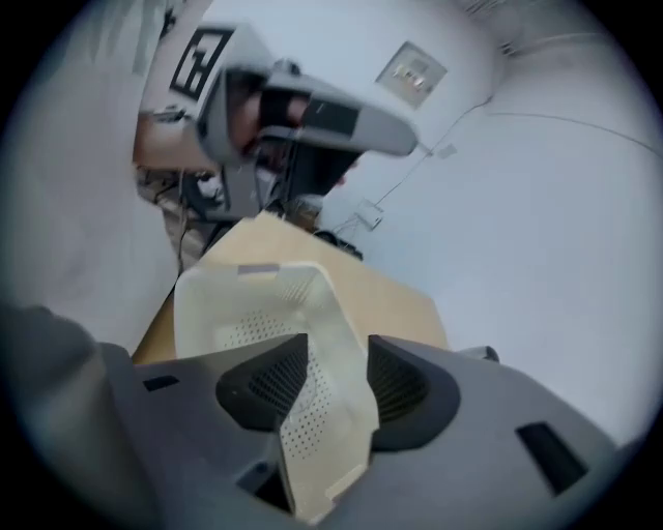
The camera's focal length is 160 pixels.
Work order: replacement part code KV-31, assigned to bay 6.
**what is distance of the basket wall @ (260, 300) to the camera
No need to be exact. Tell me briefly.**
It's about 12 inches away.

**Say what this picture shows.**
A gripper's camera view shows a pale perforated basket by a wooden surface, with a second grey gripper device above it in a white room.

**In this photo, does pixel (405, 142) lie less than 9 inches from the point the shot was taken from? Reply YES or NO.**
YES

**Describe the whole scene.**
A wide-angle view looks past a grey gripper with dark ribbed fingertips toward a cream perforated basket at a light wooden surface. Above it is another grey gripper device, with a hand partly visible and a black-and-white square marker nearby. The surroundings are mostly plain white, with a switch or socket plate and thin cables in the upper right.

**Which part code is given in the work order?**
Part code KV-31

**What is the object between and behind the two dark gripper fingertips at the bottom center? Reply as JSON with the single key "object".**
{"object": "cream plastic basket with small holes"}

